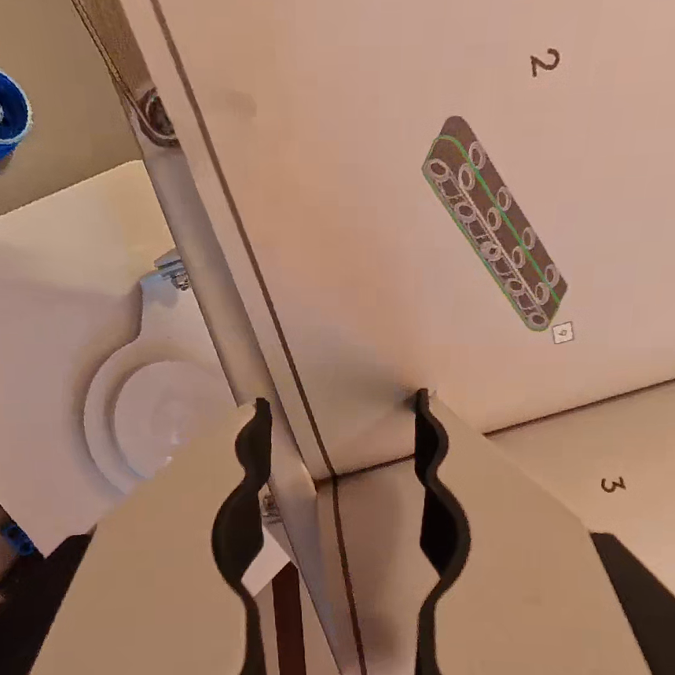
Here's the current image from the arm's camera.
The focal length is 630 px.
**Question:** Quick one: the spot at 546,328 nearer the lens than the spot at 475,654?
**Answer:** no

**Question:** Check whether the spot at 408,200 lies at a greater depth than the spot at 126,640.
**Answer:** yes

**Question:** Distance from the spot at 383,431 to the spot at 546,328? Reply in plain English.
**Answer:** Taking depth into account, the spot at 546,328 and the spot at 383,431 are 0.044 meters apart.

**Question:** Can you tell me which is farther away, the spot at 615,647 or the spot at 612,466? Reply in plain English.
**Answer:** Of the spot at 615,647 and the spot at 612,466, the camera is farther from the spot at 612,466.

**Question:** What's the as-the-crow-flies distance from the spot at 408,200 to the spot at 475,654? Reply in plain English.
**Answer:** The spot at 408,200 and the spot at 475,654 sit about 0.096 meters from each other.

